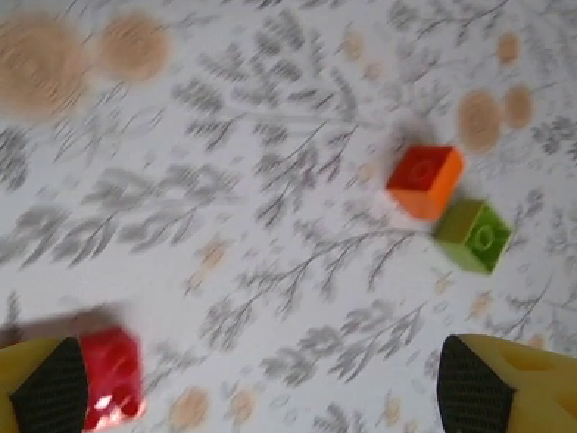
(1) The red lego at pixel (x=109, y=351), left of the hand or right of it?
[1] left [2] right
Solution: 1
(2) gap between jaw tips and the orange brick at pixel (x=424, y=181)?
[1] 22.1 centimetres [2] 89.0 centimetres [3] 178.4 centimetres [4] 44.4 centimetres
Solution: 1
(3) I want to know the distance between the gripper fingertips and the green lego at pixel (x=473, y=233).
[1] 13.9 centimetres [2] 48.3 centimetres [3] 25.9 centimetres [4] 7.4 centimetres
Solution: 3
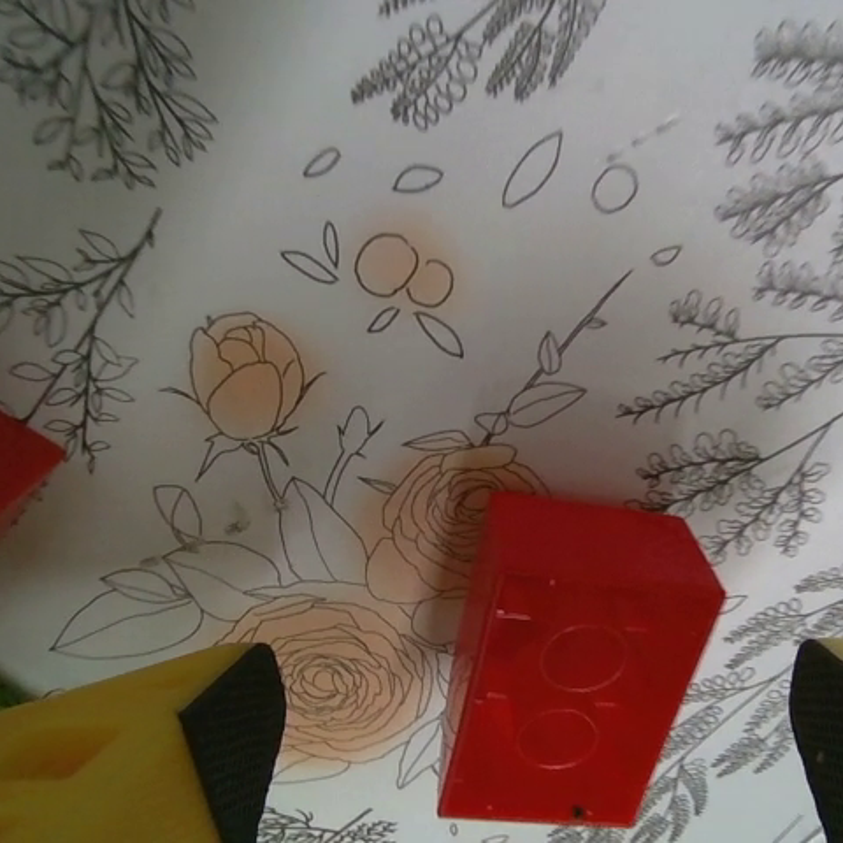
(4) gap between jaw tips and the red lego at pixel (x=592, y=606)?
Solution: 1.3 centimetres
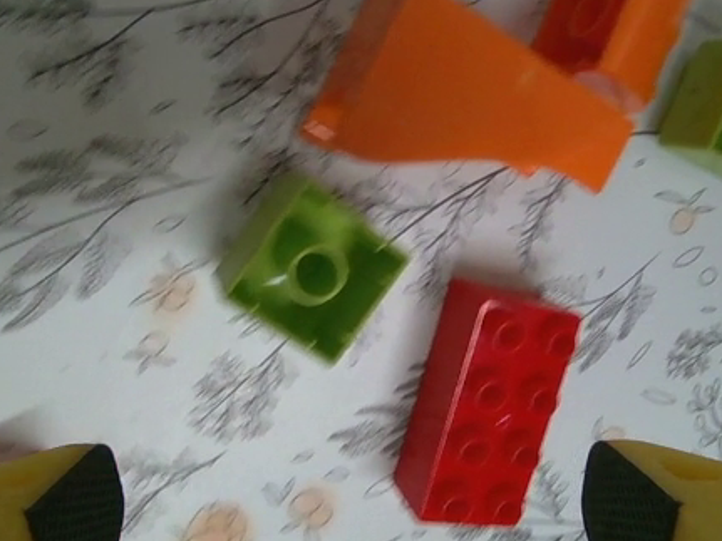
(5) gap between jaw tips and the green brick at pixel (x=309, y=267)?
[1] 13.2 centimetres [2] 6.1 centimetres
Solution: 2
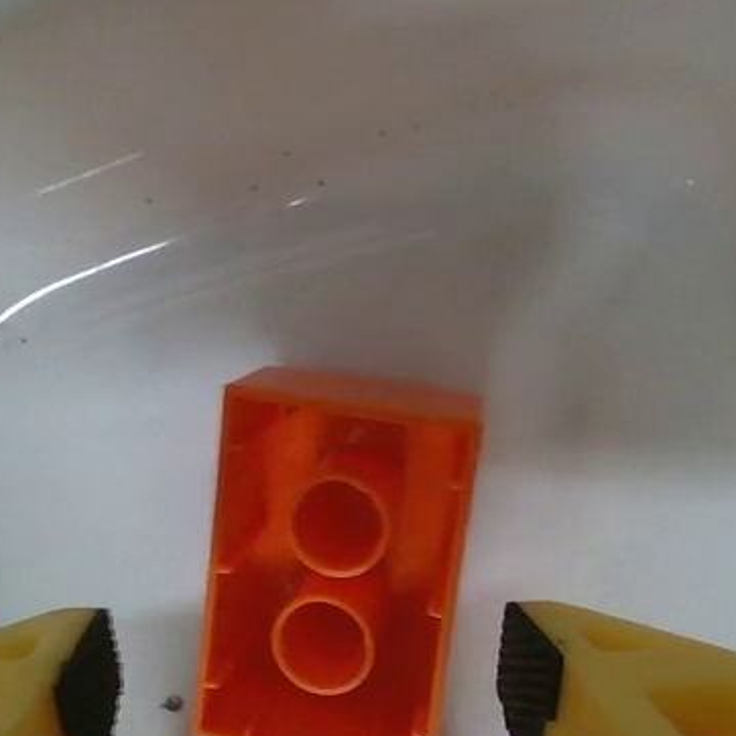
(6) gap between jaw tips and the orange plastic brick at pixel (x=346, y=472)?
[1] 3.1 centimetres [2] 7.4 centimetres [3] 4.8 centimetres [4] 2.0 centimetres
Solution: 4
